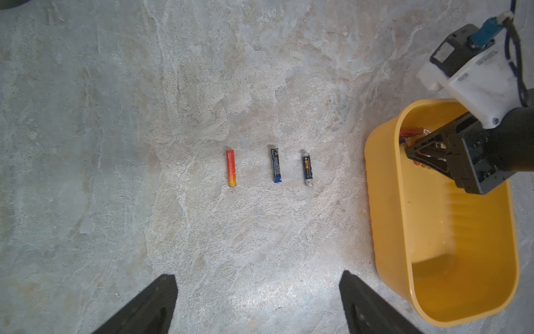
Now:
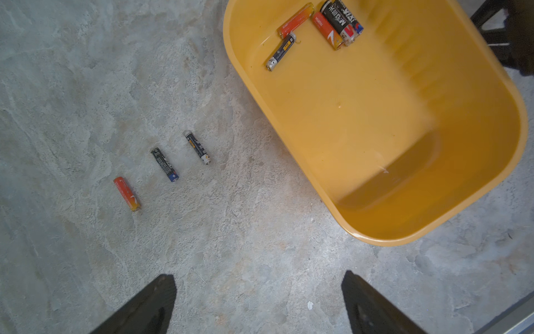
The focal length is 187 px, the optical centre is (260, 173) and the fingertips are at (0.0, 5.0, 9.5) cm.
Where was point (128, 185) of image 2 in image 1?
[234, 161]
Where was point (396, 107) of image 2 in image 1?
[437, 227]
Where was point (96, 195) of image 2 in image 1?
[198, 150]
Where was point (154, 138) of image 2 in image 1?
[275, 138]
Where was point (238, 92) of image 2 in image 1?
[352, 149]
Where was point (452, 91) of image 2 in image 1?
[477, 240]
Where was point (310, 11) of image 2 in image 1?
[420, 133]
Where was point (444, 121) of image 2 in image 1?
[460, 254]
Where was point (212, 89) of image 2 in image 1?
[336, 134]
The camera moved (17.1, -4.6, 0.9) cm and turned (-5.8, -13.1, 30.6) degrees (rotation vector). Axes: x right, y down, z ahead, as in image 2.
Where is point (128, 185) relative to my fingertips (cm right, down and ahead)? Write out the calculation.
Match in image 1: (234, 161)
Lens distortion: small
Corrected for the turn = (234, 161) rotated by (5.8, 13.1, -30.6) degrees = (267, 147)
Shift in x = 267 - 128 = 139 px
Pixels from centre = 267 - 260 = 7 px
Depth = (focal length * move right - pixels from centre * move ahead) / shift = (187 * 17.1 - 7 * 0.9) / 139 = (3197.7 - 6.3) / 139 = 3191.4 / 139 = 23.0 cm
Right of the camera ≈ -16.2 cm
Down from the camera ≈ 1.3 cm
Offset = (right, down, depth) - fingertips = (-16.2, 1.3, 23.0) - (0.0, 5.0, 9.5) = (-16.2, -3.7, 13.5) cm
Between the fingers? no
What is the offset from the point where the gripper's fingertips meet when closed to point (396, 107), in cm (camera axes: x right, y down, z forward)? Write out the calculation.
Match in image 1: (437, 227)
Lens distortion: small
Corrected for the turn = (437, 227) rotated by (5.8, 13.1, -30.6) degrees = (541, 80)
Shift in x = 541 - 396 = 145 px
Pixels from centre = 541 - 260 = 281 px
Depth = (focal length * move right - pixels from centre * move ahead) / shift = (187 * 17.1 - 281 * 0.9) / 145 = (3197.7 - 252.9) / 145 = 2944.8 / 145 = 20.3 cm
Right of the camera ≈ 14.8 cm
Down from the camera ≈ -6.7 cm
Offset = (right, down, depth) - fingertips = (14.8, -6.7, 20.3) - (0.0, 5.0, 9.5) = (14.8, -11.7, 10.8) cm
Between the fingers? no
